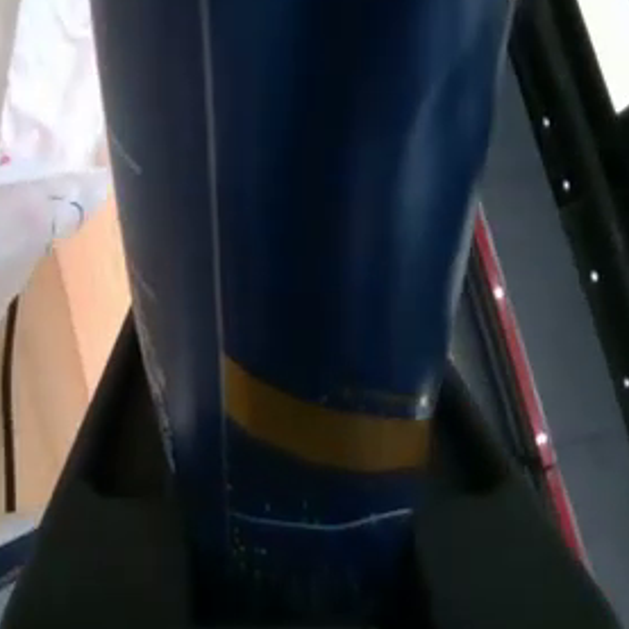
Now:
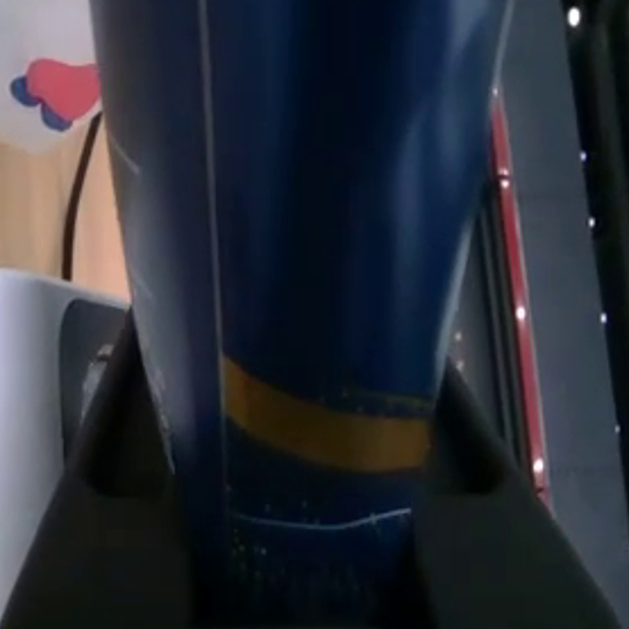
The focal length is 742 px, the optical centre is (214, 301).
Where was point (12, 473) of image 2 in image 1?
out of view
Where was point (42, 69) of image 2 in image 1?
out of view
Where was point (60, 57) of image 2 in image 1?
out of view
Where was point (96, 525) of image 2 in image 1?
on the gripper
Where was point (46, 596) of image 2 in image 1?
on the gripper
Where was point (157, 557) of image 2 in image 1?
on the gripper
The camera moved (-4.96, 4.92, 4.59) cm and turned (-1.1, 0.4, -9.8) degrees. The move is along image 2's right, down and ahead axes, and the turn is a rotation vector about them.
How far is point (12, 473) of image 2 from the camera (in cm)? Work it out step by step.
Match in image 1: out of view, so can't triangulate
Depth ≈ 10.7 cm
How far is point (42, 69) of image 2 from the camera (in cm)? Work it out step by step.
Match in image 1: out of view, so can't triangulate
Depth ≈ 17.6 cm
